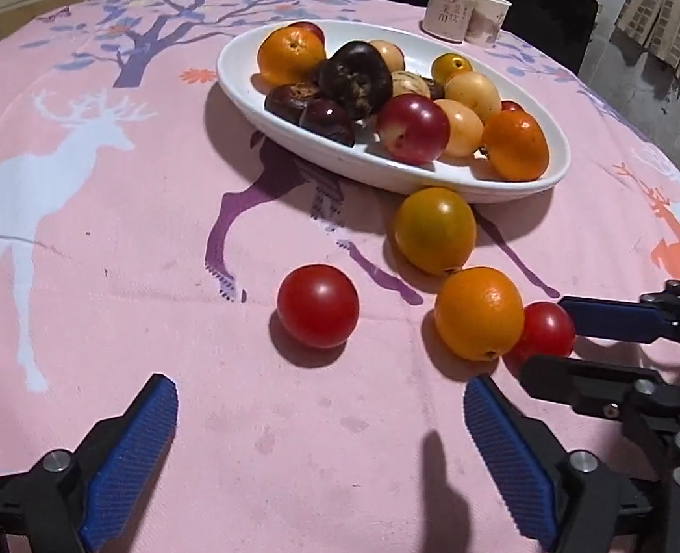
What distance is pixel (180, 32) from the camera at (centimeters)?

Roughly 33.7 cm from the viewpoint.

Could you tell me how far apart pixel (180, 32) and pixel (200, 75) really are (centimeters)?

Around 13.0 cm, point to point.

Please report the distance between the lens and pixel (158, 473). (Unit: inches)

Roughly 4.1 in from the viewpoint.

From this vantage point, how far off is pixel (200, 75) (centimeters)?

About 27.2 cm.

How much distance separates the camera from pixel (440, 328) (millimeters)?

I'd say 150 mm.

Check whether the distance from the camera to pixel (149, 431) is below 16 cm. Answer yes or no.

Yes.

